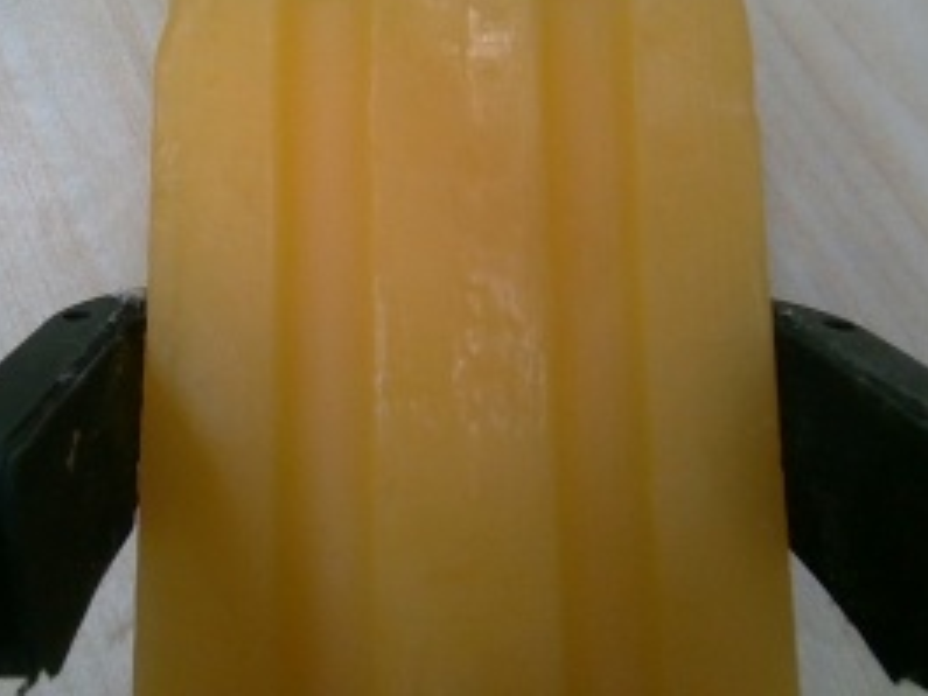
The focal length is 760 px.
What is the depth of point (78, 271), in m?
0.117
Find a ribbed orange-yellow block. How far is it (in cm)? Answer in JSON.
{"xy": [464, 512], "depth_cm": 7.1}
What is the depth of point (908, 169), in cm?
11.7
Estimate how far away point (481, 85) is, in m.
0.076
